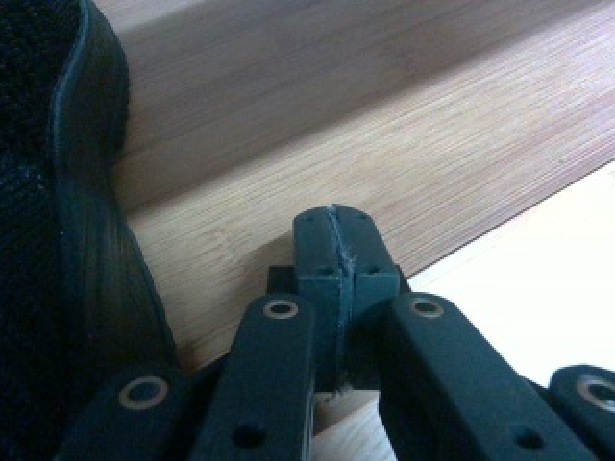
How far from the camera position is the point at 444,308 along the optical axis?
7.3 centimetres

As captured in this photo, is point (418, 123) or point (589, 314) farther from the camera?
point (418, 123)

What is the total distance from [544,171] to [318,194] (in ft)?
0.230

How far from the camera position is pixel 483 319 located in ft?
0.358

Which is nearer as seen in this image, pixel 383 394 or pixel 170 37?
pixel 383 394

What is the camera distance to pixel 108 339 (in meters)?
0.078

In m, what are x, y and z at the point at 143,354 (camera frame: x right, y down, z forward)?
(-0.034, 0.026, 0.084)

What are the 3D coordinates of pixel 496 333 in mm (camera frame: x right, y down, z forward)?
(48, 26, 107)

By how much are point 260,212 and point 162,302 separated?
39mm

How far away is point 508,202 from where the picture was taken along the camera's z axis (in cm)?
12.6

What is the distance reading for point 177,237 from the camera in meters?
0.124

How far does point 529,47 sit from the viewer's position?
15.9 centimetres

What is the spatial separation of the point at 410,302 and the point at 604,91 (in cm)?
12.5

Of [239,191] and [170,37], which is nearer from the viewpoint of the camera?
[239,191]

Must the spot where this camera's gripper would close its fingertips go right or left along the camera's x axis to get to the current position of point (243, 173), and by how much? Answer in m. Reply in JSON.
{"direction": "left", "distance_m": 0.026}

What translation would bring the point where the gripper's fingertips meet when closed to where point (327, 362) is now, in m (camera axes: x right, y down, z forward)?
(-0.001, 0.018, -0.032)

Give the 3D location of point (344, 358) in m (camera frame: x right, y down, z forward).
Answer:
(0.007, 0.025, 0.082)

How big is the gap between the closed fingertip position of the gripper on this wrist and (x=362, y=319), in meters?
0.036

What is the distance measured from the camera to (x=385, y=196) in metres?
0.128

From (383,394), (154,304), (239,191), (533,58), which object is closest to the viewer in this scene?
(383,394)

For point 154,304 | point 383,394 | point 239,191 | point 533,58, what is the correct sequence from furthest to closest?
point 533,58, point 239,191, point 154,304, point 383,394

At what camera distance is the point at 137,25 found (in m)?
0.176

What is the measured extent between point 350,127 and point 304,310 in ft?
0.285

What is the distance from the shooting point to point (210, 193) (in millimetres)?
132

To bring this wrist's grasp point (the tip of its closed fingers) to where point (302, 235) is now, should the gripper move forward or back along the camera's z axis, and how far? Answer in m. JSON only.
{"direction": "back", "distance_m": 0.023}

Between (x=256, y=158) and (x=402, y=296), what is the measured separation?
3.10 inches

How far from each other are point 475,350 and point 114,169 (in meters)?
0.124
